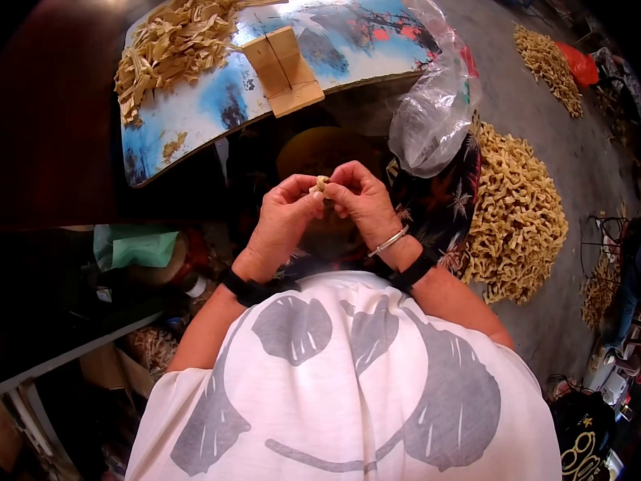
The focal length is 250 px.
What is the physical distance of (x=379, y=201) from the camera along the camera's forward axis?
31.1 centimetres

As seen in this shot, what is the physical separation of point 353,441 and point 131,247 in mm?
693

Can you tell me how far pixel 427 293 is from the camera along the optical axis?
11.55 inches

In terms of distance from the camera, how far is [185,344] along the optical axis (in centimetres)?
26.9

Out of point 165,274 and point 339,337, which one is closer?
point 339,337

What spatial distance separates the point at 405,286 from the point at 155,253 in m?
0.678

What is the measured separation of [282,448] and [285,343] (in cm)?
9.5

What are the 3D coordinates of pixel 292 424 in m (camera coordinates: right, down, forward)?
(-0.017, 0.116, 0.124)

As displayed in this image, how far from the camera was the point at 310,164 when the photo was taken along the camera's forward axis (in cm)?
71.8

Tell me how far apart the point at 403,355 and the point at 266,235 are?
0.206 m

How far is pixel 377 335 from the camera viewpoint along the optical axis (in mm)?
197

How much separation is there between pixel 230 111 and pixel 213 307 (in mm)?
280

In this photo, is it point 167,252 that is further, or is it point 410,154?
point 167,252

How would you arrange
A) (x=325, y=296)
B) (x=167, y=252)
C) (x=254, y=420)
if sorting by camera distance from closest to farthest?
(x=254, y=420)
(x=325, y=296)
(x=167, y=252)

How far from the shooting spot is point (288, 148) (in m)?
0.690

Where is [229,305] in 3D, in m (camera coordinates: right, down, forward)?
(-0.113, 0.080, 0.287)

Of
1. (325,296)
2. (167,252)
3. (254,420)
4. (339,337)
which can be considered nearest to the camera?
(254,420)

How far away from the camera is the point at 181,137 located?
32.1 centimetres

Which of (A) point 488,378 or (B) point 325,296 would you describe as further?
(B) point 325,296

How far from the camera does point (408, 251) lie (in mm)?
299

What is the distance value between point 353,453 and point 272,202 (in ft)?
0.922

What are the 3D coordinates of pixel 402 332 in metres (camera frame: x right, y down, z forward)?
(0.075, 0.082, 0.206)

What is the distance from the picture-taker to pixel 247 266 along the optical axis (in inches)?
11.54
